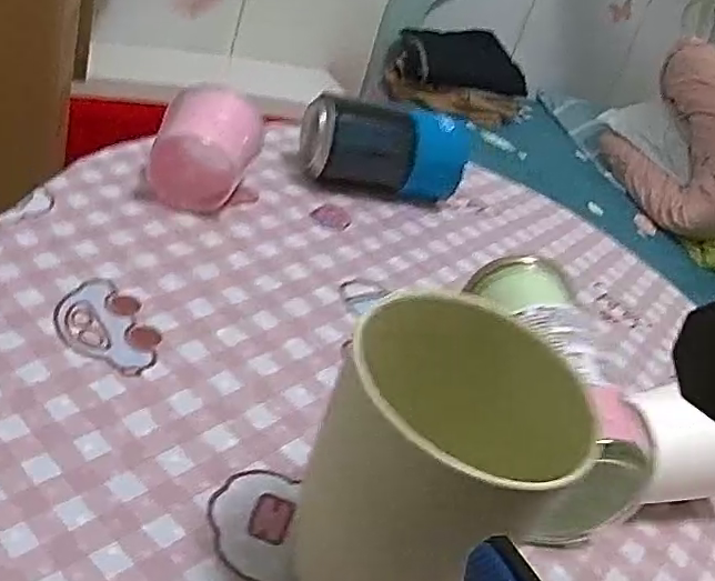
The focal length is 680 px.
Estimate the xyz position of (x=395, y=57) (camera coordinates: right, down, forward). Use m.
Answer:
(0.120, -0.617, 1.748)

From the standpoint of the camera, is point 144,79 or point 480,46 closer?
point 144,79

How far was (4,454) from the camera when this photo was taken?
0.765 ft

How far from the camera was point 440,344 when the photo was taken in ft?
0.730

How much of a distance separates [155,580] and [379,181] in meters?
0.345

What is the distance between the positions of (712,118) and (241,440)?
64.41 inches

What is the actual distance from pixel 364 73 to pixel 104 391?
1.735 meters

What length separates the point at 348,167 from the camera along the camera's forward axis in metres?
0.480

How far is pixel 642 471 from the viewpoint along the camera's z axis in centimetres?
26.4

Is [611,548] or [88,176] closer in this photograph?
[611,548]

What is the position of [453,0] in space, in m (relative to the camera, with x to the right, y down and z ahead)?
(0.298, -0.810, 1.795)

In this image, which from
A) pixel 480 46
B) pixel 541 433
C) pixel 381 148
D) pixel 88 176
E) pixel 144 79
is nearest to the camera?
pixel 541 433

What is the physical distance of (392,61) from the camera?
5.759ft

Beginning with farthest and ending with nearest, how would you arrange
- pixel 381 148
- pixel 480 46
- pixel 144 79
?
1. pixel 480 46
2. pixel 144 79
3. pixel 381 148

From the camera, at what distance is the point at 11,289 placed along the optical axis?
1.019ft

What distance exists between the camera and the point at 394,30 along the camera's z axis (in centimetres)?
179.0

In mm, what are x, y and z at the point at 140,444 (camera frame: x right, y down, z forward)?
(-87, 62, 262)

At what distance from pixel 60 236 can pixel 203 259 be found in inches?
3.28

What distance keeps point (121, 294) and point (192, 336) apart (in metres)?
0.045

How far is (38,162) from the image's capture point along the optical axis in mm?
1026

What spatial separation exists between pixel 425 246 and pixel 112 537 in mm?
311

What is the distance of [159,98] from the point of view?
1375 millimetres

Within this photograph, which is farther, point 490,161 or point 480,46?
point 480,46
